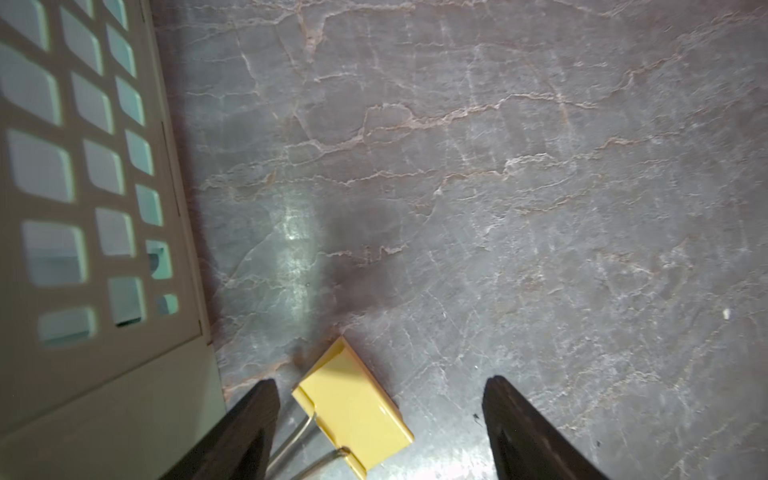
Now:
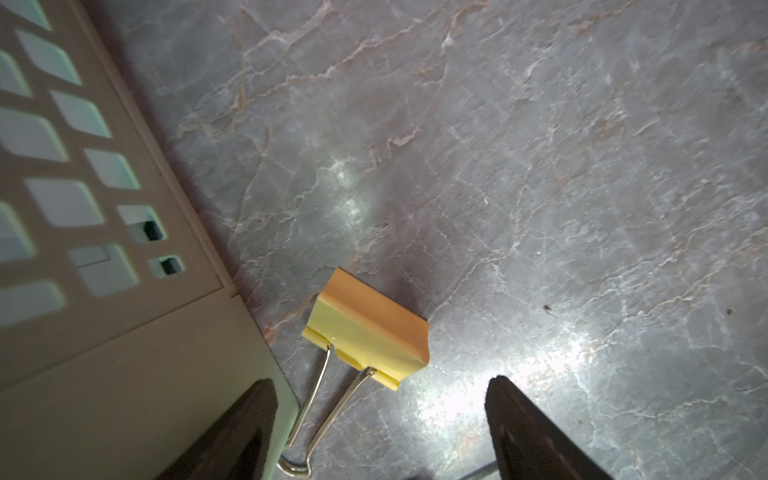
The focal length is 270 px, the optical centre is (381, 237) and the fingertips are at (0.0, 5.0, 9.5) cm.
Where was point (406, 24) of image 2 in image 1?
[412, 170]
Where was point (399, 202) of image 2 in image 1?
[378, 298]
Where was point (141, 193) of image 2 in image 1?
[162, 230]
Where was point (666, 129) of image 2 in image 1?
[567, 295]
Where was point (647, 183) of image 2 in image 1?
[553, 330]
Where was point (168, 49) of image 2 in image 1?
[220, 119]
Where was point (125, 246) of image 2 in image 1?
[144, 280]
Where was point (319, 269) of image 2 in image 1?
[294, 340]
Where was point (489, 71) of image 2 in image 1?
[462, 220]
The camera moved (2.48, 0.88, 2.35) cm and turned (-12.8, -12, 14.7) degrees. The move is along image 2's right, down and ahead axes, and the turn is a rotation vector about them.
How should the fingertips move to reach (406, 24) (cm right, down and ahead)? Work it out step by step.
Match in image 1: (412, 170)
Lens distortion: small, but non-square pixels can throw off triangulation
Estimated depth ≈ 11.8 cm
Right of the camera ≈ 1.1 cm
Down from the camera ≈ -8.7 cm
Offset = (right, down, depth) - fingertips = (1.1, -8.7, 11.8) - (0.0, 5.0, 9.5) = (1.1, -13.7, 2.3) cm
Between the fingers? no
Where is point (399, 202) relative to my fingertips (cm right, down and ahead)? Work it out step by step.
Match in image 1: (378, 298)
Lens distortion: small
With the camera's turn undone = (378, 298) rotated by (12.8, 12, -14.7) degrees = (442, 229)
Shift in x = 442 - 399 = 43 px
Pixels from centre = 442 - 381 = 61 px
Depth = (focal length · move right - pixels from centre · move ahead) / shift = (270 · 2.48 - 61 · 2.35) / 43 = (669.6 - 143.35) / 43 = 526.25 / 43 = 12.2 cm
Right of the camera = (x - centre x) · depth / focal length = (399 - 381) · 12.2 / 270 = 0.8 cm
Down from the camera = (y - centre y) · depth / focal length = (202 - 237) · 12.2 / 270 = -1.6 cm
Offset = (right, down, depth) - fingertips = (0.8, -1.6, 12.2) - (0.0, 5.0, 9.5) = (0.8, -6.6, 2.7) cm
Between the fingers? no
